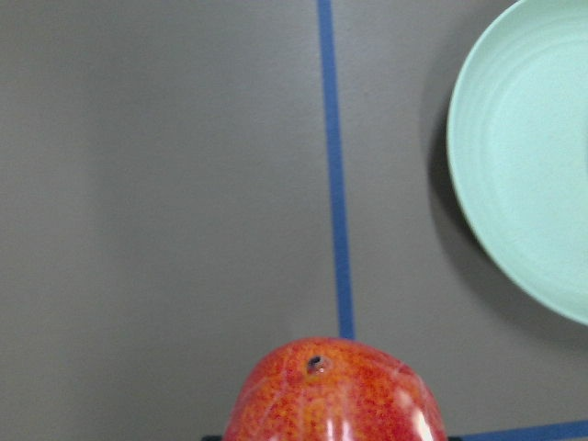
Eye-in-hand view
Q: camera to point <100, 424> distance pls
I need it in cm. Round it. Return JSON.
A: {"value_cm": 27}
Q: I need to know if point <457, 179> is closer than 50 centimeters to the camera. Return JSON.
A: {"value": true}
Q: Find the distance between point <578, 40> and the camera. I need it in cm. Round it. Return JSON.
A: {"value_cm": 29}
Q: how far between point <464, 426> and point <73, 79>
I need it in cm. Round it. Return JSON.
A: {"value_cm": 35}
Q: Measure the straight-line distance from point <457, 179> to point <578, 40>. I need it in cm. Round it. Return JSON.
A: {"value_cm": 14}
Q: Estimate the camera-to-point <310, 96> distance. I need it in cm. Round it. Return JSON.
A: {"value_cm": 29}
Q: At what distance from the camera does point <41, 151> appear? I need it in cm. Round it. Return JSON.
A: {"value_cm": 29}
